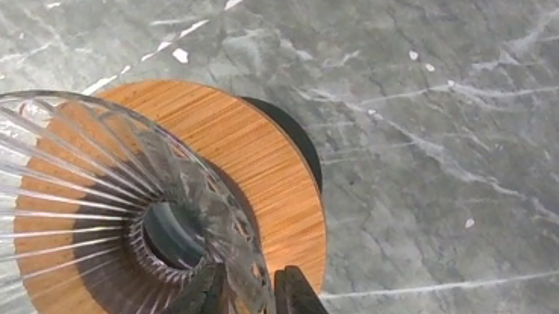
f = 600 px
how far from the round wooden collar @ (220, 126) are the gripper tips right now
Options: 7.1 centimetres | 10.3 centimetres | 4.9 centimetres | 14.9 centimetres

4.9 centimetres

